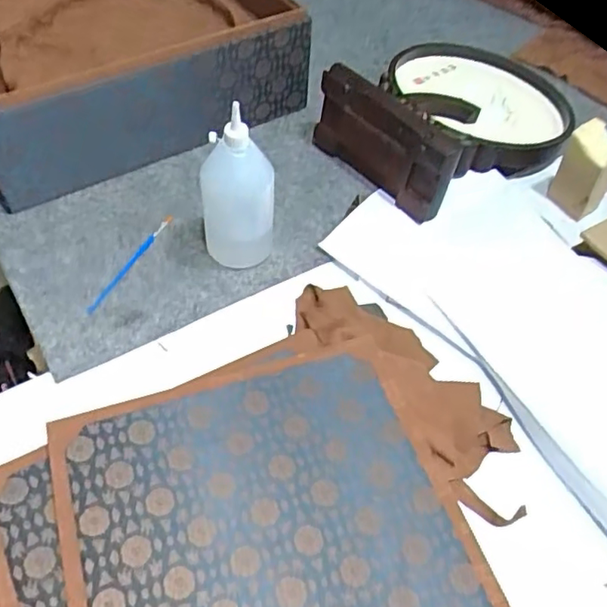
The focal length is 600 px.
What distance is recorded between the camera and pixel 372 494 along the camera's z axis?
0.538m

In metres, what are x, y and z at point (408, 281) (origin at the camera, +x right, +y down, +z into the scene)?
(0.138, -0.028, 0.792)

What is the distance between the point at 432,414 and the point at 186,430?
0.810ft

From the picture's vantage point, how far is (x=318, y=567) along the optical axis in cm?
49.6

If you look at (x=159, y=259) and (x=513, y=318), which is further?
(x=513, y=318)

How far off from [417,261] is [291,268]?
0.582 ft

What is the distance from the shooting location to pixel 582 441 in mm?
836

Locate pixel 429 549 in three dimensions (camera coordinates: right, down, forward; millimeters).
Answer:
(106, 207, 507)

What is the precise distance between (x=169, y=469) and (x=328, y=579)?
6.56 inches

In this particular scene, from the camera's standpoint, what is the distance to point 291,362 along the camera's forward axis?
1.983 feet

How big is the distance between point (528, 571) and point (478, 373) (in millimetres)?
197

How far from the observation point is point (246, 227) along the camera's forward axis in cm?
66.3

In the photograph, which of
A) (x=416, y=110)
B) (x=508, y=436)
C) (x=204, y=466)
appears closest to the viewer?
(x=204, y=466)

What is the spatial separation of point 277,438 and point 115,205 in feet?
1.217

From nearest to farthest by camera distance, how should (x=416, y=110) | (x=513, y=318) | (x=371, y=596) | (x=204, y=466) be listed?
(x=371, y=596) → (x=204, y=466) → (x=416, y=110) → (x=513, y=318)

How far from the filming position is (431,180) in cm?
74.7

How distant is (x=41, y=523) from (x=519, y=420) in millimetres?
463

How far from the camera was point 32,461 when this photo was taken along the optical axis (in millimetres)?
535

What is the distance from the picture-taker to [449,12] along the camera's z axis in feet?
3.477

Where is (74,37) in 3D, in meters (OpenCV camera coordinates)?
(-0.309, -0.359, 0.816)

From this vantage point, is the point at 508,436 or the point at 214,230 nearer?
the point at 508,436

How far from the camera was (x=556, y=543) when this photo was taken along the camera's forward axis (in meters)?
0.555

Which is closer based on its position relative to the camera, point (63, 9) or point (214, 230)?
point (214, 230)
